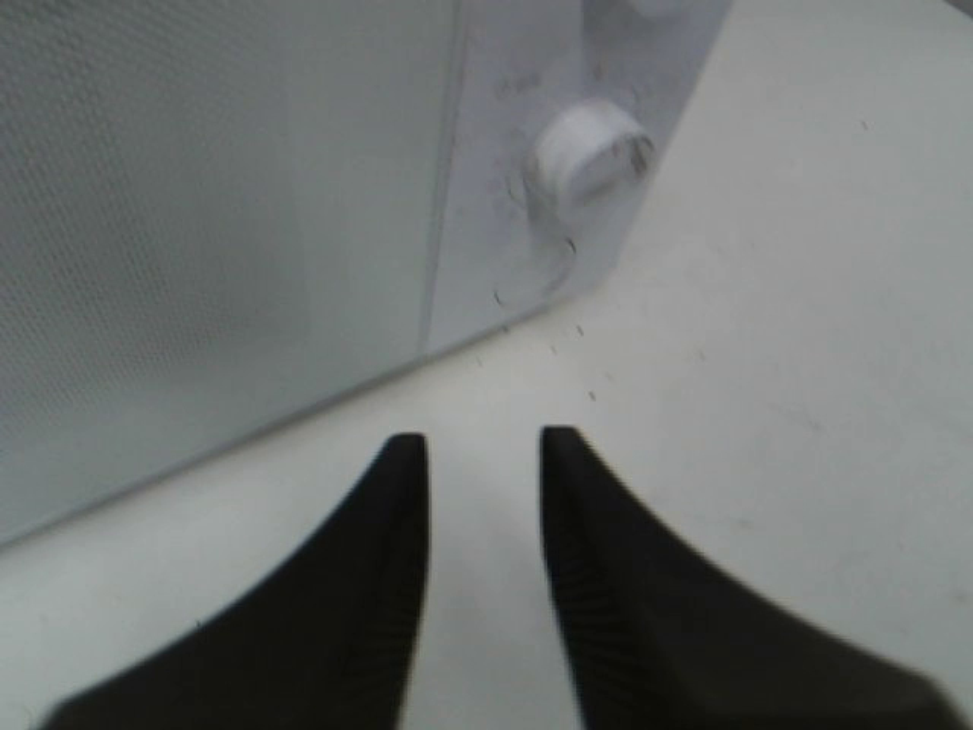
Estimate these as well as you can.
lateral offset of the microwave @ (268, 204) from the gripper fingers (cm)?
Left 5.4 cm.
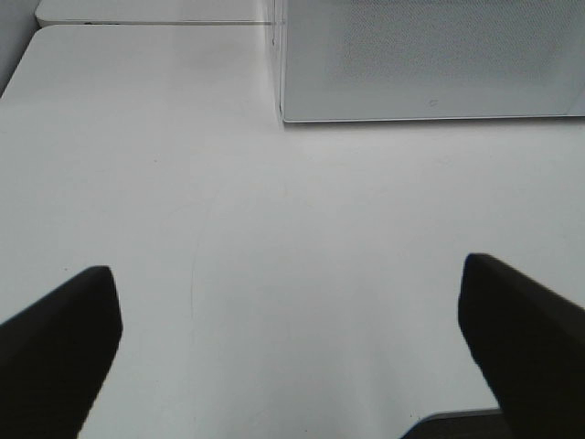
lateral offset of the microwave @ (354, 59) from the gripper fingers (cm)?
Right 7.2 cm.
